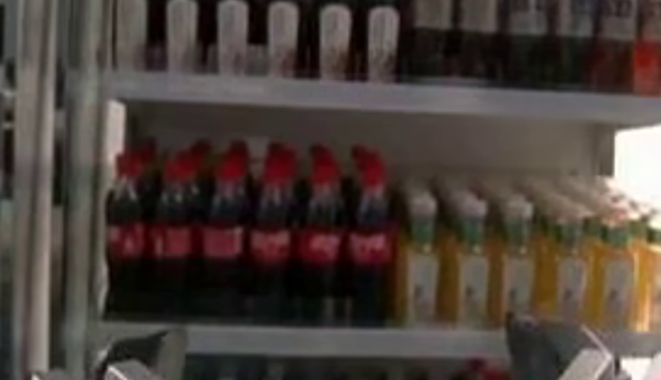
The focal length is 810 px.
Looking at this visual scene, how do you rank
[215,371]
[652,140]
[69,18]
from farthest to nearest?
[652,140] → [215,371] → [69,18]

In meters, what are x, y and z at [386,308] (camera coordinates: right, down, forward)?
(0.084, 0.176, 1.218)

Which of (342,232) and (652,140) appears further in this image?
(652,140)

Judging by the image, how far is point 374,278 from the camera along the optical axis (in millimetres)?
1194

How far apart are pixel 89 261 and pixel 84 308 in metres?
0.07

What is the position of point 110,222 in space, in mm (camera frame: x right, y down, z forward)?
(-309, 46, 1141)

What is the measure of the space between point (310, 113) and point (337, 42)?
1.025 ft

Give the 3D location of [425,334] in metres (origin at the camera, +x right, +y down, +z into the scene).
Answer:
(0.137, 0.208, 1.170)

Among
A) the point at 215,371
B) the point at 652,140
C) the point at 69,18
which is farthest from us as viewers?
the point at 652,140

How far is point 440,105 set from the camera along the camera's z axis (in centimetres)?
116.7

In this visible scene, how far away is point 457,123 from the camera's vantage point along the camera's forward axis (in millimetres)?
1527

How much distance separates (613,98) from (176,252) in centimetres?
67.6

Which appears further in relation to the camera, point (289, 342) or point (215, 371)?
point (215, 371)

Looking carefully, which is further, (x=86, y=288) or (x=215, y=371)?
(x=215, y=371)

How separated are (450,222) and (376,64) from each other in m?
0.26

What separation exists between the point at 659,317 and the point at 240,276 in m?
0.63

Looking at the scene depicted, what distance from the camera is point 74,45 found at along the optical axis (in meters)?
1.10

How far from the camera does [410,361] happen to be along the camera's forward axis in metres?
1.42

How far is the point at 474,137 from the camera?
1534 mm

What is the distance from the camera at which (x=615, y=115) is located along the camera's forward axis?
1195 mm

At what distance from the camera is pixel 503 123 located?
1537 mm

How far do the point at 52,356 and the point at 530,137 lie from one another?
3.073 ft

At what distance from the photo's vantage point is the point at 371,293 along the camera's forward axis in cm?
120.0
